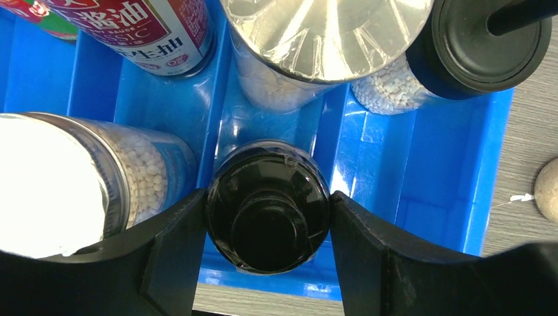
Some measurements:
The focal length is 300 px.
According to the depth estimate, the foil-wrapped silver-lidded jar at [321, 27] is 3 inches from the camera.
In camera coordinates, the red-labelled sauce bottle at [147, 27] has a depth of 5 inches.
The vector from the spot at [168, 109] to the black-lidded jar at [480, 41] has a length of 8 inches.
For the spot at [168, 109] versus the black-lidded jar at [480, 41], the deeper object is the spot at [168, 109].
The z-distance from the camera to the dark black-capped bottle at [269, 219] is 4 inches.
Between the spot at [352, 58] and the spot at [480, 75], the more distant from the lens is the spot at [480, 75].
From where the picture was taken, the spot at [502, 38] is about 5 inches away.
